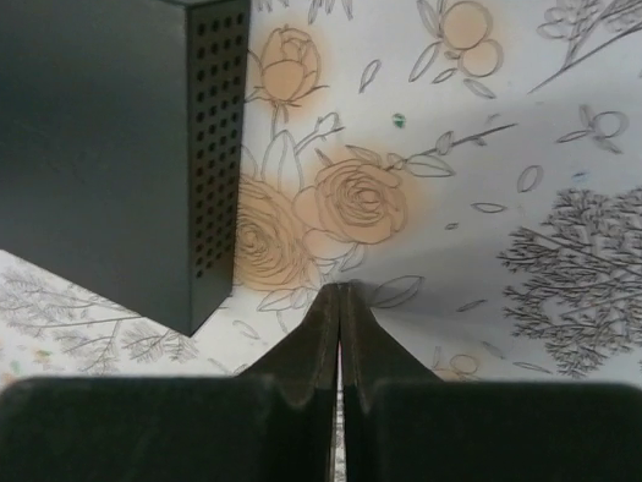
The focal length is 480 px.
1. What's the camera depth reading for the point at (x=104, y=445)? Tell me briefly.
Estimated at 3.2 centimetres.
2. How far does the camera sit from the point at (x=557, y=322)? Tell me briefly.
Estimated at 12.6 centimetres.
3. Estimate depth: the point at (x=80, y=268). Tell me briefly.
Its depth is about 16.0 centimetres.
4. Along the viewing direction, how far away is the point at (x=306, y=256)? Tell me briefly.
It's roughly 15.0 centimetres from the lens.
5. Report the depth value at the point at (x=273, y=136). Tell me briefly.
Somewhere near 13.3 centimetres.
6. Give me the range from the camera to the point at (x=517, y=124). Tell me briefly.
It's about 10.4 centimetres away.
